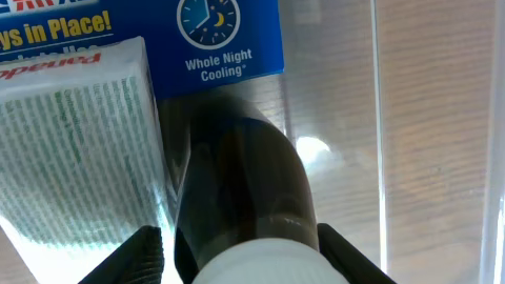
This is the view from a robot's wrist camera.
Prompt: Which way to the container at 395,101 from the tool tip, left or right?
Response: Confirmed: right.

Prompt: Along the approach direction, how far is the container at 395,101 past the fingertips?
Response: The container at 395,101 is 87 millimetres ahead.

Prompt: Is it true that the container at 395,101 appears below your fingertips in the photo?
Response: No.

